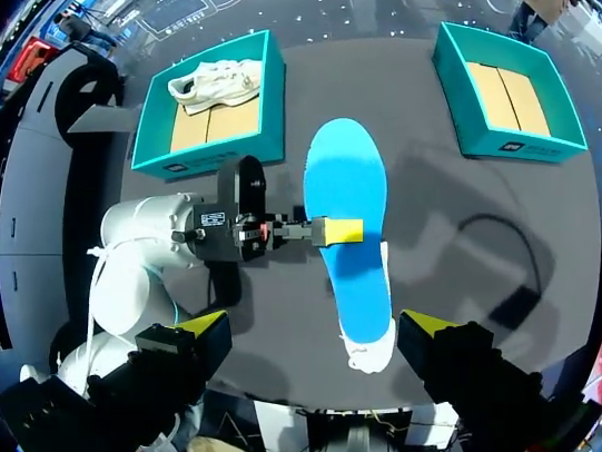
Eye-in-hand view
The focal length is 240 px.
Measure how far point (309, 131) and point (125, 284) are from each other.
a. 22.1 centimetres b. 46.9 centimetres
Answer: b
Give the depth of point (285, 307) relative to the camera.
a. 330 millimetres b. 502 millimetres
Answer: b
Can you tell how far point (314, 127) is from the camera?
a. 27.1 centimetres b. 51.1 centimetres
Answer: b
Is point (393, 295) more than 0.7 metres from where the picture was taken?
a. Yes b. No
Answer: b
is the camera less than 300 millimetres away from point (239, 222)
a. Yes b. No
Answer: a
